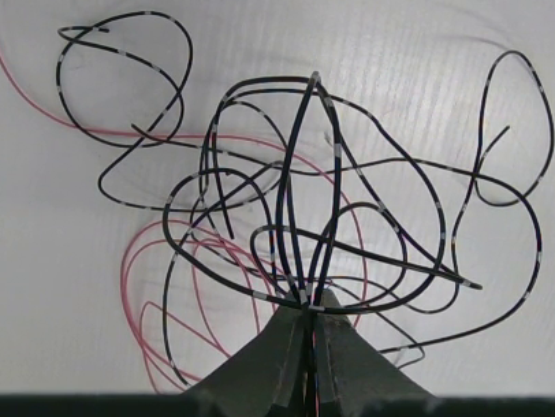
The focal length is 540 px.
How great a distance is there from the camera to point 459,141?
9.91 inches

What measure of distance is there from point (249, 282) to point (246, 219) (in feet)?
0.112

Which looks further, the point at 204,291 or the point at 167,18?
the point at 204,291

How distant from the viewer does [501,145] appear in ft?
0.830

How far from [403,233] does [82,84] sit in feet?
0.538

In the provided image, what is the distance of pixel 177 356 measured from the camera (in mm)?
288

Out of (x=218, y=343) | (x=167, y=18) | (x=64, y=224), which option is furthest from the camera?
(x=218, y=343)

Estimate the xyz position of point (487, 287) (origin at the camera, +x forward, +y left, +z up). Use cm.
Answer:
(27.9, -11.3, -4.3)

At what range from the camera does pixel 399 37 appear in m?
0.236

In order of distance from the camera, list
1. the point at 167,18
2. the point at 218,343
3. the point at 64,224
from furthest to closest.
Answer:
the point at 218,343 → the point at 64,224 → the point at 167,18

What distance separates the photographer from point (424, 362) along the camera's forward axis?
0.295 m

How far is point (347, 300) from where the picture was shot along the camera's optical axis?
279 millimetres

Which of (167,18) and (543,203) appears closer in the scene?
(167,18)

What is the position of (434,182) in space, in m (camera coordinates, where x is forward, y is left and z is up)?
(0.258, -0.076, 0.013)

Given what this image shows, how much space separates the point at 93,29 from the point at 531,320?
26.4 centimetres

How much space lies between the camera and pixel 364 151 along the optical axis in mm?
253

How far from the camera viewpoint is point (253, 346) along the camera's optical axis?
0.100 meters

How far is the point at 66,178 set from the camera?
25.5 centimetres

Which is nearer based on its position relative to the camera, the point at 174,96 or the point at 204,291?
the point at 174,96

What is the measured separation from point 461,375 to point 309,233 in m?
0.129

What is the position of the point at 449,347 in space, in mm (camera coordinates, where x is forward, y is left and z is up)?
(292, -96, -78)

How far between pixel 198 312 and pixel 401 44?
6.46 inches

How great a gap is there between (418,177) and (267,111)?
79 millimetres
